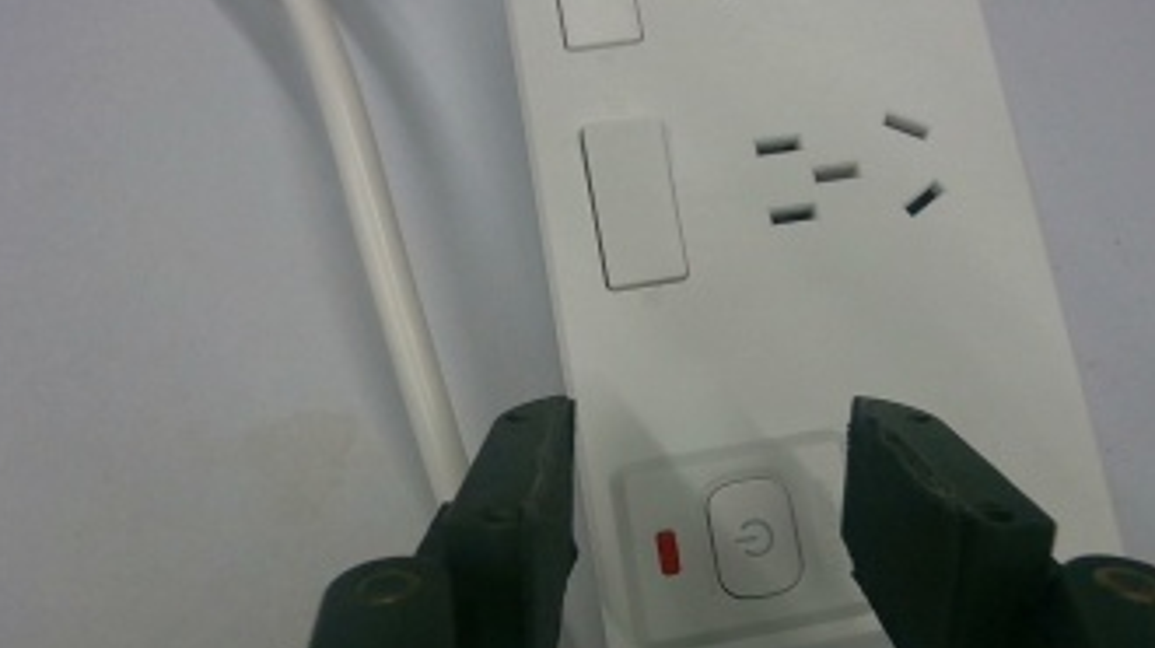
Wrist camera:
Q: If this photo were flipped top-to-bottom, on which side of centre would the power strip be: right or left? Answer in JSON.
A: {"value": "right"}
Q: If one arm comes in from the left edge of the photo and another from the right, which arm is farther from the power strip, right or left? Answer in JSON.
A: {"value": "left"}
